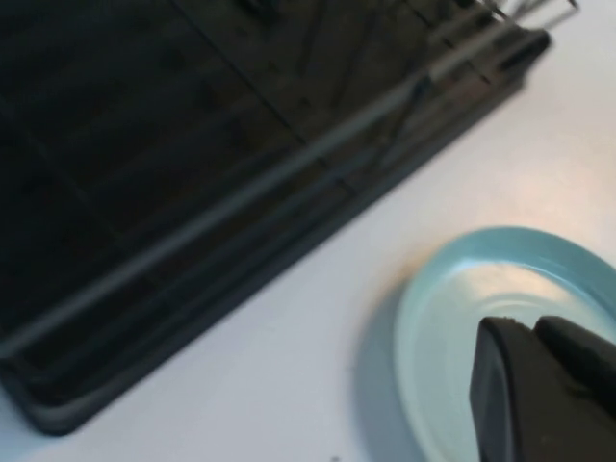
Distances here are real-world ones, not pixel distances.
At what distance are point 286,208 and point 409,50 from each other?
0.161m

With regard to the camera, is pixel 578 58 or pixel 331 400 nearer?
pixel 331 400

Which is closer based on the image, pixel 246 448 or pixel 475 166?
pixel 246 448

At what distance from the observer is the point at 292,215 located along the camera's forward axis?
324mm

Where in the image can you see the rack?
(240, 192)

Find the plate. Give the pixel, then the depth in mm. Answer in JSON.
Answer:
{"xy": [443, 327], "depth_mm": 320}

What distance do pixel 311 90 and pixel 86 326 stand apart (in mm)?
197

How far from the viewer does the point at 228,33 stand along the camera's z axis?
0.380m

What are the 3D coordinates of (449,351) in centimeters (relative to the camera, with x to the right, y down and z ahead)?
(8.0, 6.1, 31.5)

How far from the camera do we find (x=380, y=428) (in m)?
0.291

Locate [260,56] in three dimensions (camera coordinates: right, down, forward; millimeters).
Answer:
(-26, -117, 373)

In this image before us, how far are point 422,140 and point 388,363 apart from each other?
0.144 metres

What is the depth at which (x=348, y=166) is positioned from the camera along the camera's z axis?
345mm

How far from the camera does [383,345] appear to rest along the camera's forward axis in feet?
1.022

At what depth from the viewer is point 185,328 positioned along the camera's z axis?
0.938ft

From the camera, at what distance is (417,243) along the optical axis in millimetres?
345

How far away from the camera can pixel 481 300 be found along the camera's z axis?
1.093 ft

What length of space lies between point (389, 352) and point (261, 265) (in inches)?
3.24
